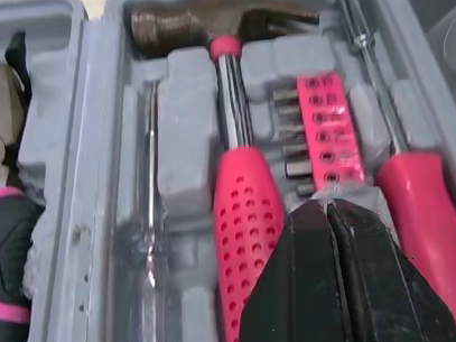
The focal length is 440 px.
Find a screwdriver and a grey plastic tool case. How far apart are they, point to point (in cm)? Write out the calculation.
Screwdriver: pixel (439, 245), depth ≈ 12.3 cm
Grey plastic tool case: pixel (81, 151), depth ≈ 14.0 cm
Gap in the image plane ≈ 11.2 cm
Depth gap = 14.0 − 12.3 = 1.7 cm
Straight-line distance = √(gap in the image plane² + depth gap²) = √(11.2² + 1.7²) = 11.3 cm
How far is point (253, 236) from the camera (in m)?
0.124
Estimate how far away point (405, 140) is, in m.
0.149
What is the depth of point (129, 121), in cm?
14.8
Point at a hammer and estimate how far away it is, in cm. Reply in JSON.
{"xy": [217, 20], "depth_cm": 17.1}
